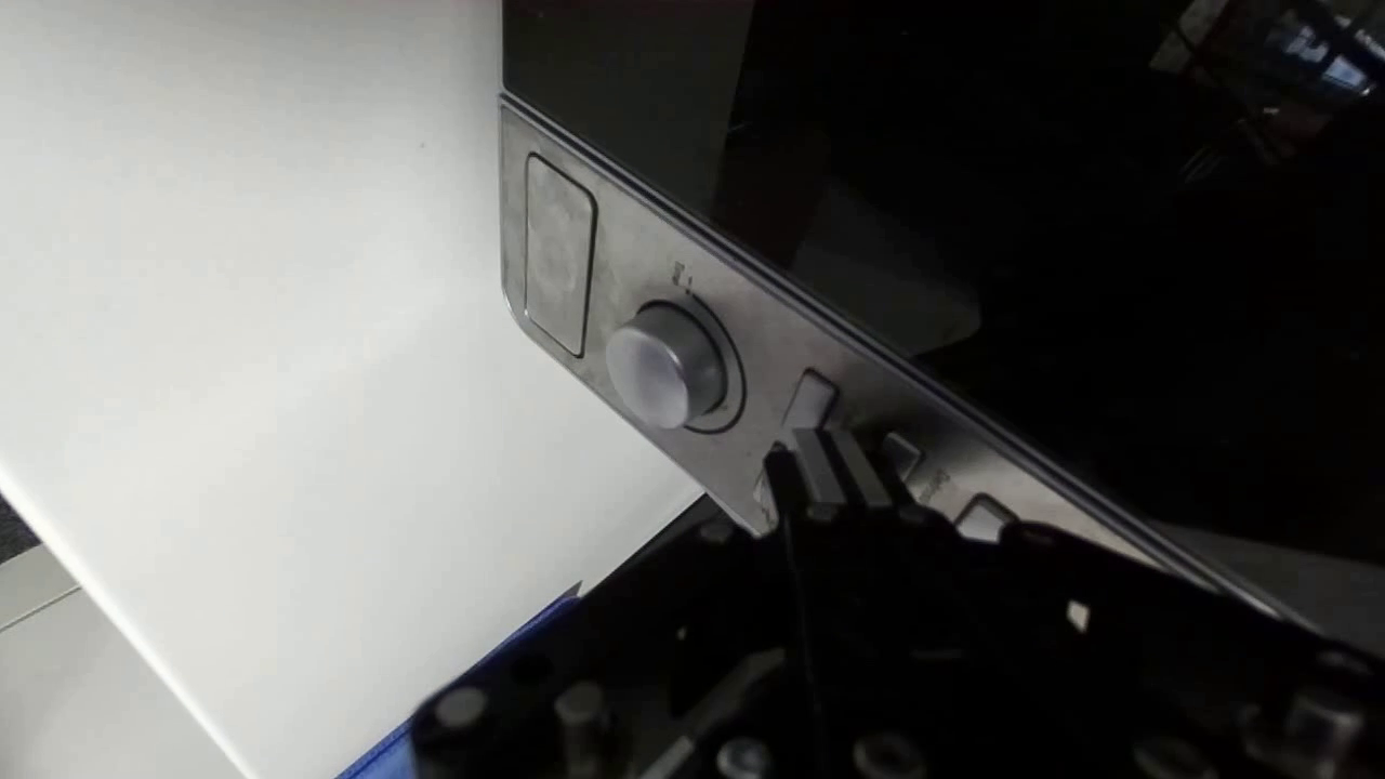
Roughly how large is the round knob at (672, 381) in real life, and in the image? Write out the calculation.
Real size ≈ 3.0 cm
Opposite edges: (636, 316), (693, 418)
Apparent size = sqrt((693 - 636)^2 + (418 - 316)^2) = 117 px
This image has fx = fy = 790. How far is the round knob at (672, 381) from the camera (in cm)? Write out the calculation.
Depth = focal length * real size / apparent size = 790 * 3.0 / 117 = 20.3 cm
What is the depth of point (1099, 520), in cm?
14.3
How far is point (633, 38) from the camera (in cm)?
16.8
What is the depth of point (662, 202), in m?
0.185
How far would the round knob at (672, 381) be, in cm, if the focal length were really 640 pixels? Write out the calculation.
Depth = focal length * real size / apparent size = 640 * 3.0 / 117 = 16.4 cm
